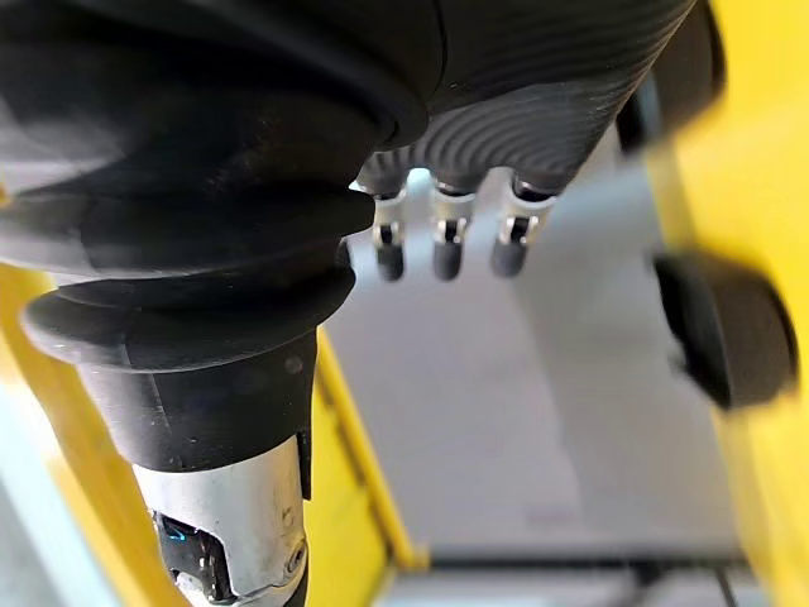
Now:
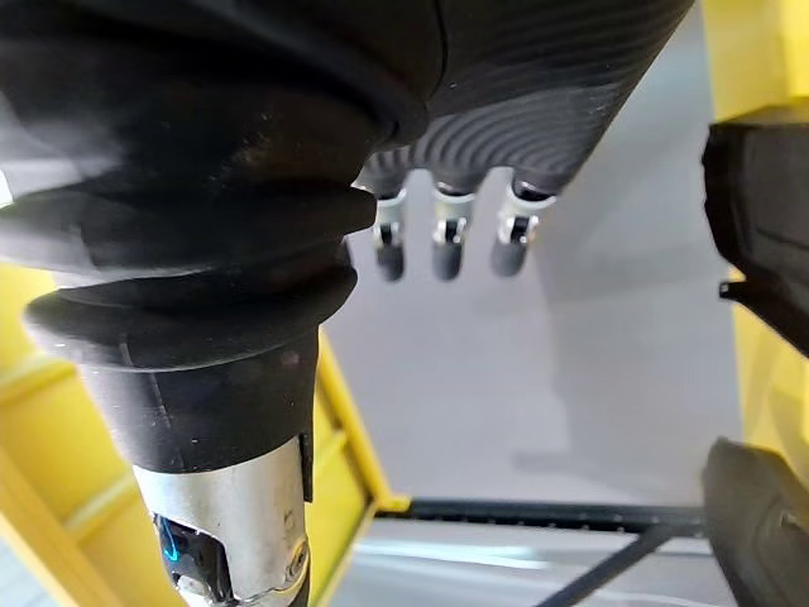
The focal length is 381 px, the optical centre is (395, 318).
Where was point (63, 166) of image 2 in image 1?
on the gripper
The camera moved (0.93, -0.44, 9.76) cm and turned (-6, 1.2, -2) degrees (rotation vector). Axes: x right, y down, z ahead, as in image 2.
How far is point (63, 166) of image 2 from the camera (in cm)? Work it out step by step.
Same point in image 1: it moves with the camera, so can't triangulate
Depth by eye ~ 4.6 cm
